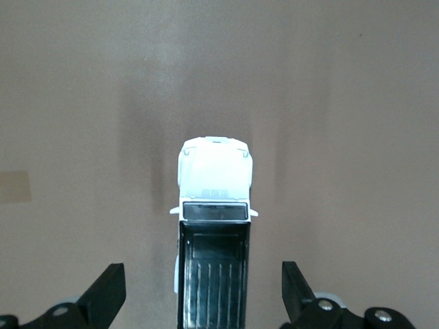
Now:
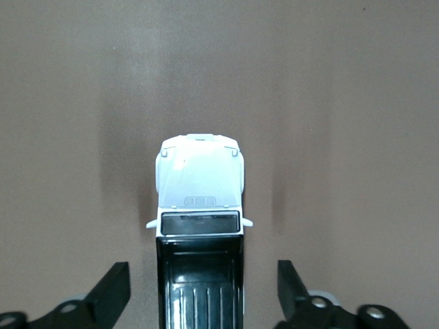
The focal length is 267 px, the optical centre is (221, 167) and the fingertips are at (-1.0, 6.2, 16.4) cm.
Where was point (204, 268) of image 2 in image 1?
[218, 247]
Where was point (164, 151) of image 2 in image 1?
[186, 150]
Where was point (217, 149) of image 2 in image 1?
[230, 151]
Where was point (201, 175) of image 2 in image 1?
[216, 171]
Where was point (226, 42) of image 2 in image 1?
[240, 59]
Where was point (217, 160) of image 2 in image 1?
[230, 160]
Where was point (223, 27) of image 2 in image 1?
[239, 45]
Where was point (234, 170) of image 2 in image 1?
[244, 169]
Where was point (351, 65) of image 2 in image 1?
[347, 83]
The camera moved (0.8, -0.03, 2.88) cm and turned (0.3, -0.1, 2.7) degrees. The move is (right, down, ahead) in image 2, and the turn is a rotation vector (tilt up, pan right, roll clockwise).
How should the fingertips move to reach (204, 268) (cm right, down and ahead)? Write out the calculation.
Same point in image 1: (218, 247)
Lens distortion: small
With the camera's turn undone = (218, 247) rotated by (-0.3, 0.1, -2.7) degrees = (222, 249)
Disparity in y = 249 − 268 = -19 px
Pixels from centre = 249 − 167 = 82 px
Depth = (focal length × move down − pixels from centre × move ahead) ÷ disparity = (267 × (-0.03) − 82 × 2.88) ÷ (-19) = (-8.01 − 236.16) ÷ (-19) = -244.17 ÷ (-19) = 12.9 cm
Right of the camera = (x − centre x) × depth ÷ focal length = (204 − 221) × 12.9 ÷ 267 = -0.8 cm
Down from the camera = (y − centre y) × depth ÷ focal length = (268 − 167) × 12.9 ÷ 267 = 4.9 cm
From the fingertips = (right, down, depth) − fingertips = (-0.8, 4.9, 12.9) − (-1.0, 6.2, 16.4) = (0.2, -1.3, -3.5) cm
Between the fingers? maybe
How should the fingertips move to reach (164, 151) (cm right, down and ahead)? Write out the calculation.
Same point in image 1: (186, 150)
Lens distortion: small
With the camera's turn undone = (186, 150) rotated by (-0.3, 0.1, -2.7) degrees = (186, 153)
Disparity in x = 186 − 164 = 22 px
Pixels from centre = 186 − 221 = -35 px
Depth = (focal length × move right − pixels from centre × move ahead) ÷ disparity = (267 × 0.8 − (-35) × 2.88) ÷ 22 = (213.6 − (-100.8)) ÷ 22 = 314.4 ÷ 22 = 14.3 cm
Right of the camera = (x − centre x) × depth ÷ focal length = (164 − 221) × 14.3 ÷ 267 = -3.1 cm
Down from the camera = (y − centre y) × depth ÷ focal length = (151 − 167) × 14.3 ÷ 267 = -0.9 cm
From the fingertips = (right, down, depth) − fingertips = (-3.1, -0.9, 14.3) − (-1.0, 6.2, 16.4) = (-2.1, -7.1, -2.1) cm
Between the fingers? no
